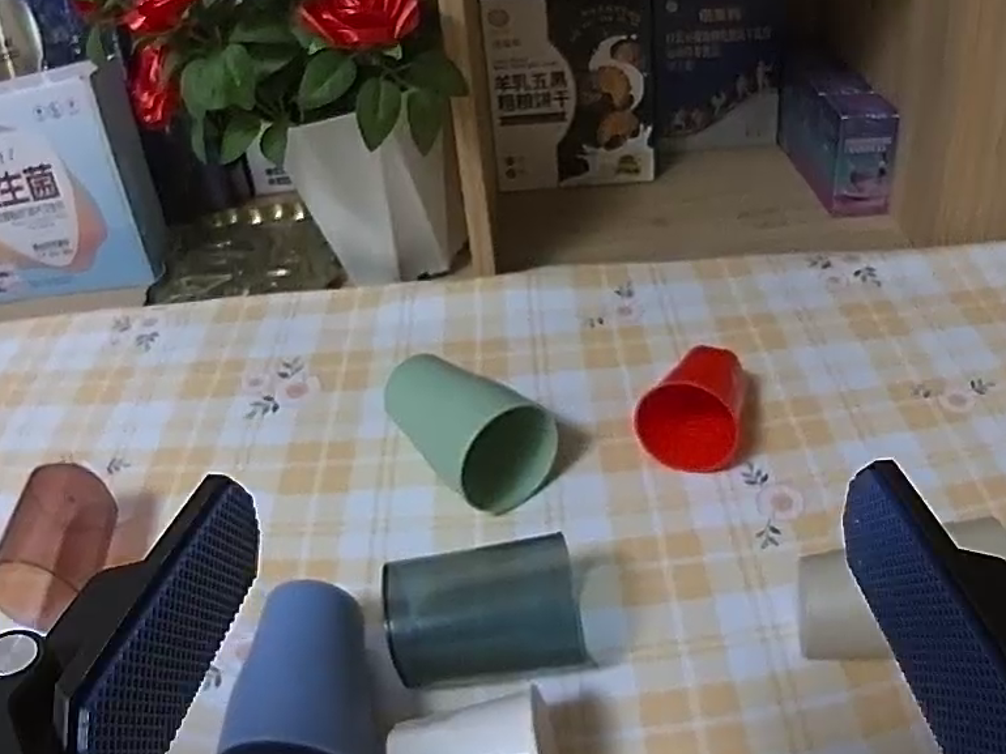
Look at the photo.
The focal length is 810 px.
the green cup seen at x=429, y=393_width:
6.2 cm
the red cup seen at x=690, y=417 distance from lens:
51.4 cm
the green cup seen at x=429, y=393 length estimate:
11.8 cm
